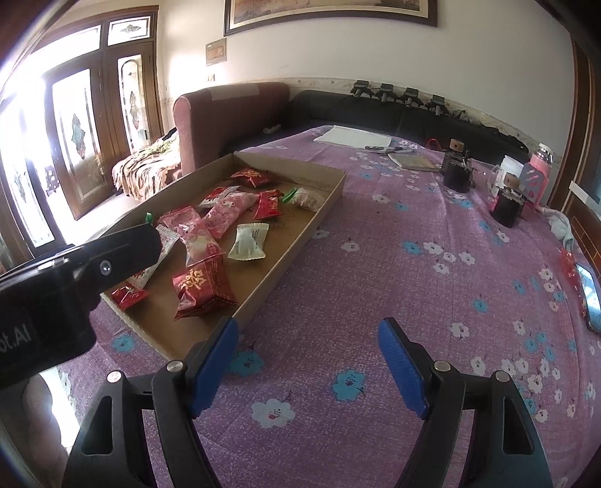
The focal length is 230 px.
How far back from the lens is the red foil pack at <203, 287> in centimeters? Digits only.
16.2

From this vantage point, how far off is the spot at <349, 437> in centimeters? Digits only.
10.9

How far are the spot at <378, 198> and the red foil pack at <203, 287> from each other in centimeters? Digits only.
26.6

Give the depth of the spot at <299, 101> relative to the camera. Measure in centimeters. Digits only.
143.5

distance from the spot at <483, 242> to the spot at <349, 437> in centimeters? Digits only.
29.8

